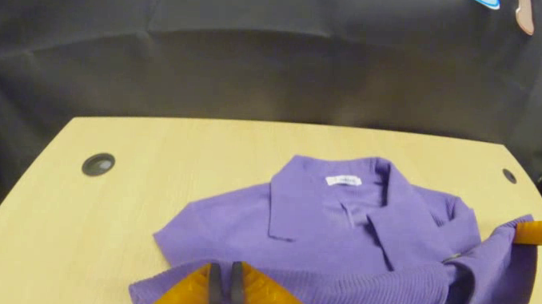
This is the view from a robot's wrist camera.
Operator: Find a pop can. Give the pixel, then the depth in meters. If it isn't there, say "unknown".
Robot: unknown
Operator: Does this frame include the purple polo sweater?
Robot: yep
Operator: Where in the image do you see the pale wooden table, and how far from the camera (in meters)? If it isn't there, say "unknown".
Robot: (65, 248), 0.197 metres
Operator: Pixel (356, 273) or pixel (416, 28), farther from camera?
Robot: pixel (416, 28)
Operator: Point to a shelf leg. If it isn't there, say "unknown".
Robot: unknown
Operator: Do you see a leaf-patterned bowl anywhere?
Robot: nope
